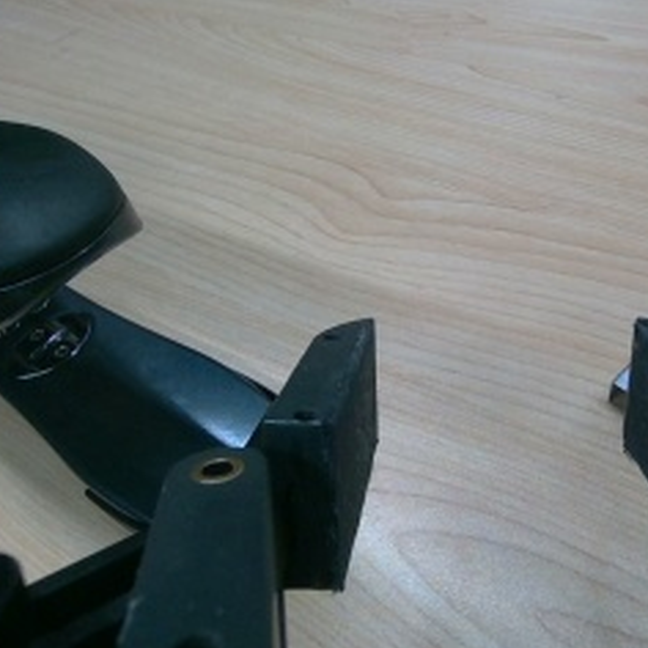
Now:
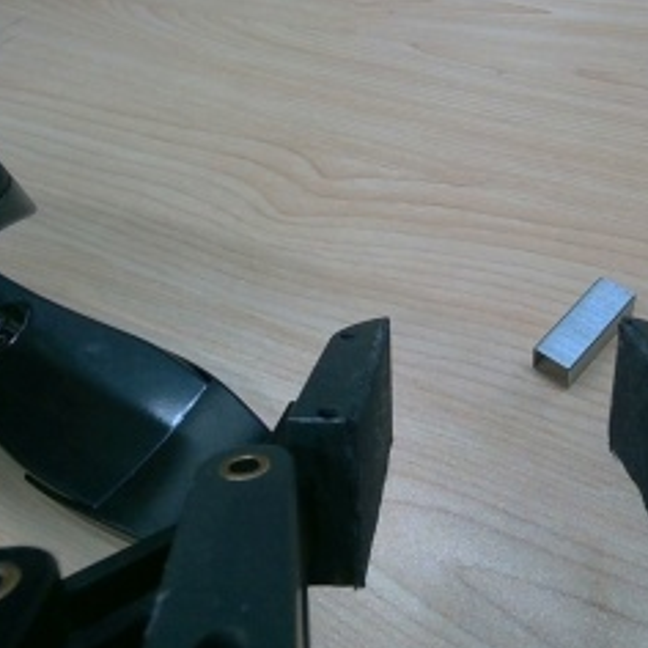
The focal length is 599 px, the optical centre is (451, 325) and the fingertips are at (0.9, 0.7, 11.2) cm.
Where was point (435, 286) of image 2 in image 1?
[502, 313]
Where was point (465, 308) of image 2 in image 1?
[534, 337]
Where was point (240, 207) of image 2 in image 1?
[299, 224]
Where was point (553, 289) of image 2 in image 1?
[624, 321]
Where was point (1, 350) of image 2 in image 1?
[62, 361]
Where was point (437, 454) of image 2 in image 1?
[510, 488]
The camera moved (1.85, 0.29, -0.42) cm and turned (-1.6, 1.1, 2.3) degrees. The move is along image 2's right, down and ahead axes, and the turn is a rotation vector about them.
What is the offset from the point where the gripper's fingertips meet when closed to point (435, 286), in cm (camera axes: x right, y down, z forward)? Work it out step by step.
Match in image 1: (502, 313)
Lens distortion: small
Corrected for the turn = (502, 313) rotated by (1.6, -1.1, -2.3) degrees = (490, 294)
Disparity in x = 490 - 435 = 55 px
Pixels from centre = 490 - 451 = 39 px
Depth = (focal length × move right - pixels from centre × move ahead) / disparity = (599 × 1.85 - 39 × (-0.42)) / 55 = (1108.15 - (-16.38)) / 55 = 1124.53 / 55 = 20.4 cm
Right of the camera = (x - centre x) × depth / focal length = (435 - 451) × 20.4 / 599 = -0.5 cm
Down from the camera = (y - centre y) × depth / focal length = (286 - 325) × 20.4 / 599 = -1.3 cm
From the fingertips = (right, down, depth) - fingertips = (-0.5, -1.3, 20.4) - (0.9, 0.7, 11.2) = (-1.4, -2.0, 9.2) cm
Between the fingers? no
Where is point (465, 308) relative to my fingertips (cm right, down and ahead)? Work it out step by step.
Match in image 1: (534, 337)
Lens distortion: small
Corrected for the turn = (534, 337) rotated by (1.6, -1.1, -2.3) degrees = (522, 317)
Disparity in x = 522 - 465 = 57 px
Pixels from centre = 522 - 451 = 71 px
Depth = (focal length × move right - pixels from centre × move ahead) / disparity = (599 × 1.85 - 71 × (-0.42)) / 57 = (1108.15 - (-29.82)) / 57 = 1137.97 / 57 = 20.0 cm
Right of the camera = (x - centre x) × depth / focal length = (465 - 451) × 20.0 / 599 = 0.5 cm
Down from the camera = (y - centre y) × depth / focal length = (308 - 325) × 20.0 / 599 = -0.6 cm
From the fingertips = (right, down, depth) - fingertips = (0.5, -0.6, 20.0) - (0.9, 0.7, 11.2) = (-0.4, -1.3, 8.8) cm
Between the fingers? no
